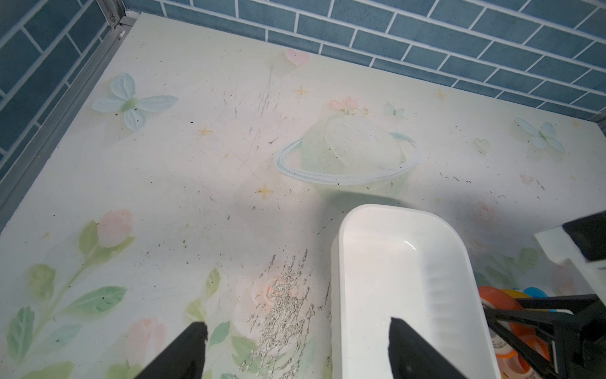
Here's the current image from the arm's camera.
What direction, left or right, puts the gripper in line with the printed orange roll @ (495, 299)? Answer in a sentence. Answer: The printed orange roll @ (495, 299) lies to the gripper's right.
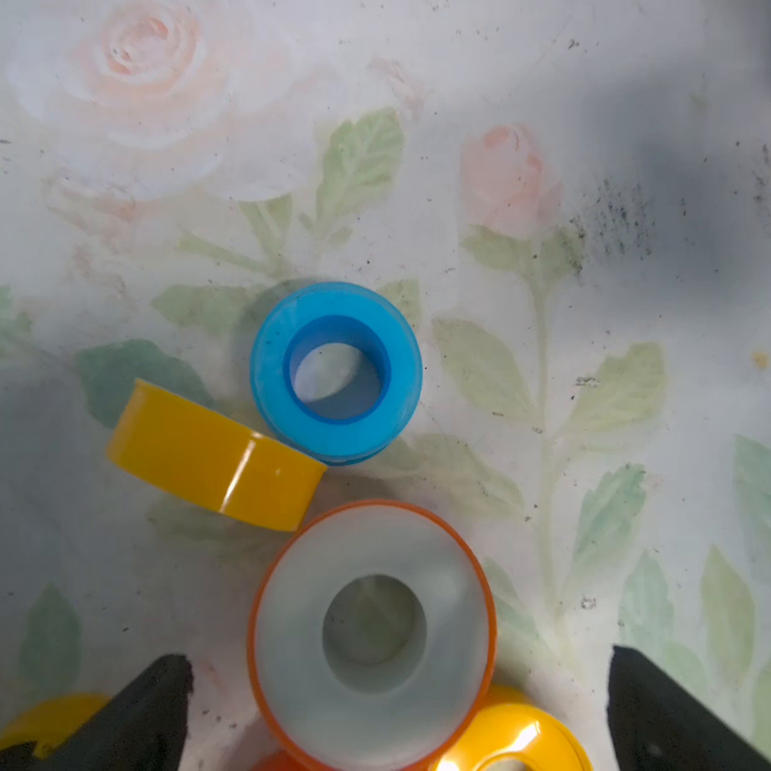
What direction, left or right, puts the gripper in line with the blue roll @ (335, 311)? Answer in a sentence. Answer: The blue roll @ (335, 311) lies to the gripper's left.
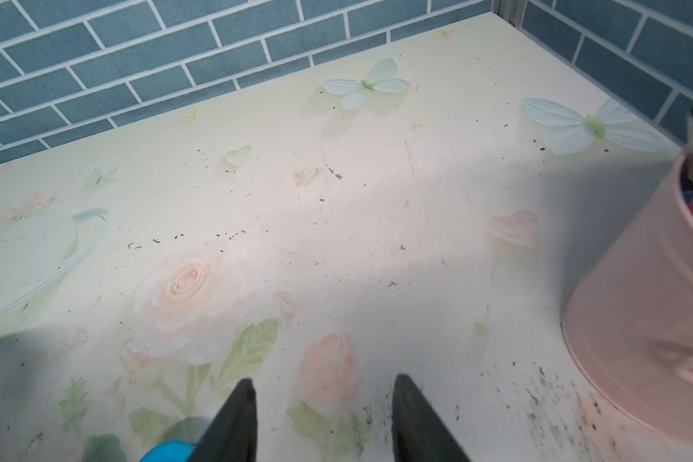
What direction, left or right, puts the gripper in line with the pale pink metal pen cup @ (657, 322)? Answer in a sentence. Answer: The pale pink metal pen cup @ (657, 322) lies to the gripper's right.
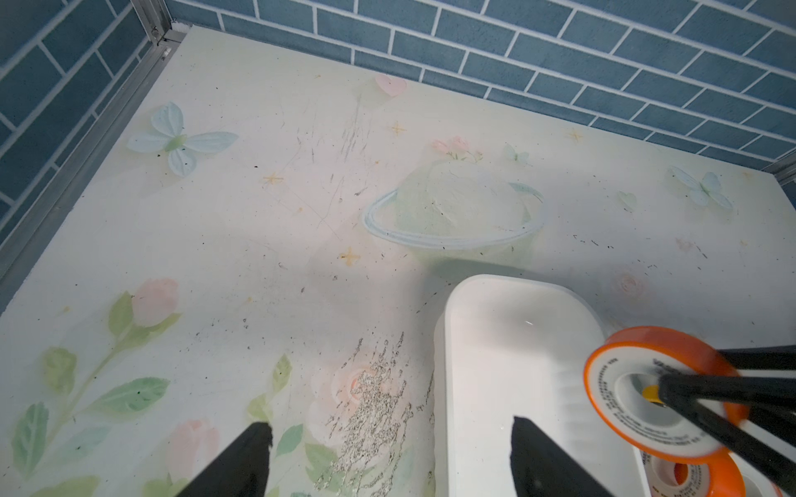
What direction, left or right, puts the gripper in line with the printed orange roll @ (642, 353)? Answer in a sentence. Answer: The printed orange roll @ (642, 353) lies to the gripper's right.
